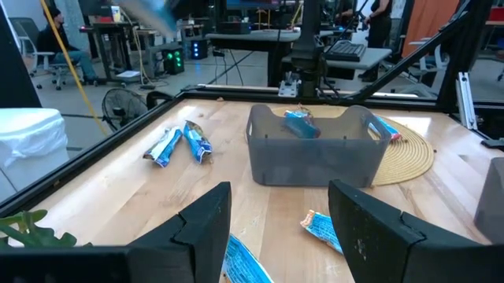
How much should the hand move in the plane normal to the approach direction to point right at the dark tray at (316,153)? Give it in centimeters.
right 7.5, then down 7.6
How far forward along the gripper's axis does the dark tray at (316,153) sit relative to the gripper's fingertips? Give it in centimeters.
22.6
